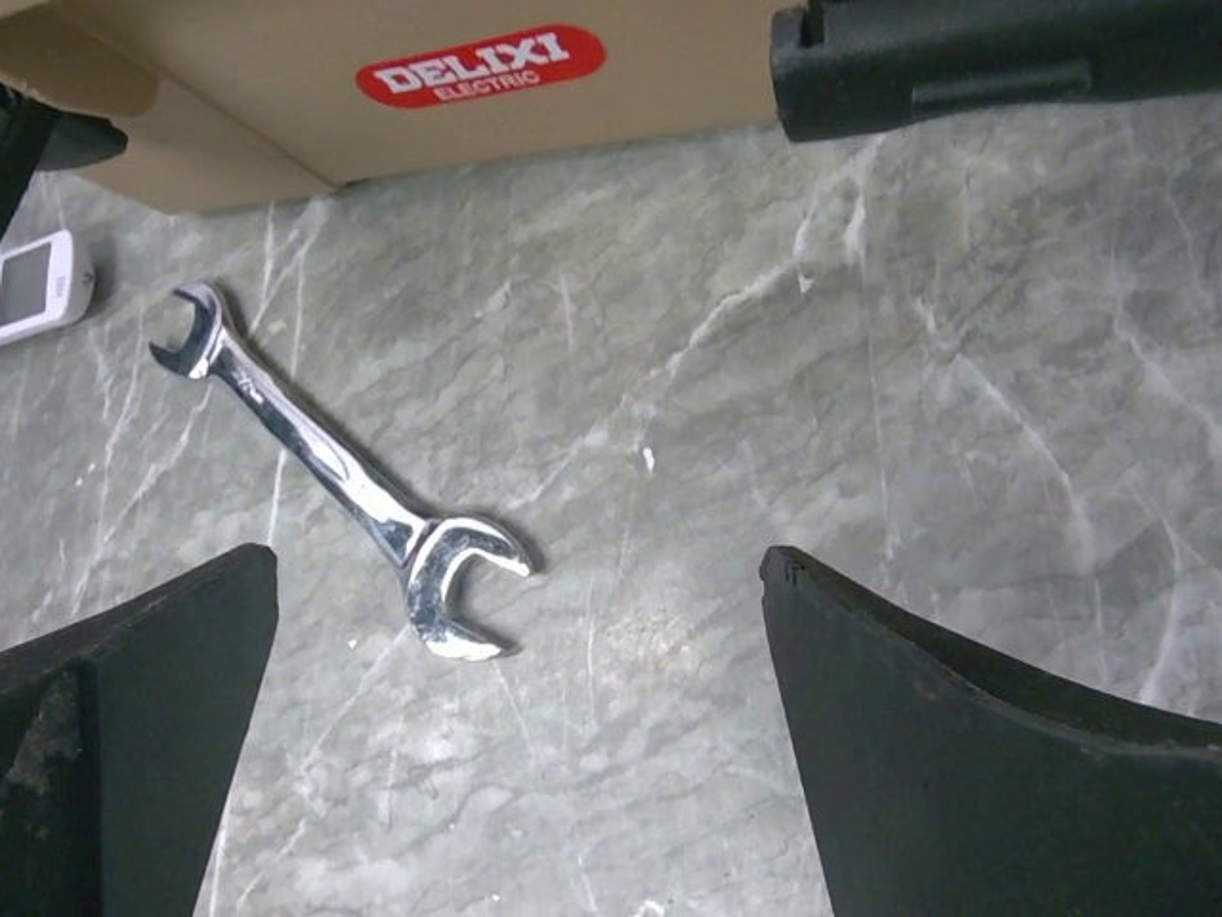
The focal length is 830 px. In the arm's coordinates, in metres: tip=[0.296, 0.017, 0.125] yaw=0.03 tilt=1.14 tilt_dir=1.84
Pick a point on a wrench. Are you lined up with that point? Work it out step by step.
Wrench: pixel (426, 543)
Going straight down, the gripper lands at: (702, 588)
Gap right in the image ~ -0.095 m
Gap up in the image ~ 0.017 m
Image right, in the arm's axes = (cos(yaw), sin(yaw)) = (cos(0.03), sin(0.03)) = (1.000, 0.030)
Image up, in the arm's axes = (-sin(yaw), cos(yaw)) = (-0.030, 1.000)
Move = gap right * image right + gap up * image up = -0.095 * (1.000, 0.030) + 0.017 * (-0.030, 1.000) = (-0.096, 0.014) m
Goal = tip + move = (0.296, 0.017) + (-0.096, 0.014) = (0.200, 0.031) m
Distance to move = sqrt((-0.096)**2 + 0.014**2) = 0.097 m
Lined up (within 0.02 m)? 0.097 >= 0.02, so no
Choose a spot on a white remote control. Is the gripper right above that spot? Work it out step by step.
White remote control: pixel (21, 295)
Going straight down, the gripper lands at: (702, 588)
Gap right in the image ~ -0.322 m
Gap up in the image ~ 0.144 m
Image right, in the arm's axes = (cos(yaw), sin(yaw)) = (cos(0.03), sin(0.03)) = (1.000, 0.030)
Image up, in the arm's axes = (-sin(yaw), cos(yaw)) = (-0.030, 1.000)
Move = gap right * image right + gap up * image up = -0.322 * (1.000, 0.030) + 0.144 * (-0.030, 1.000) = (-0.326, 0.134) m
Goal = tip + move = (0.296, 0.017) + (-0.326, 0.134) = (-0.030, 0.151) m
Distance to move = sqrt((-0.326)**2 + 0.134**2) = 0.352 m
Lined up (within 0.02 m)? 0.352 >= 0.02, so no
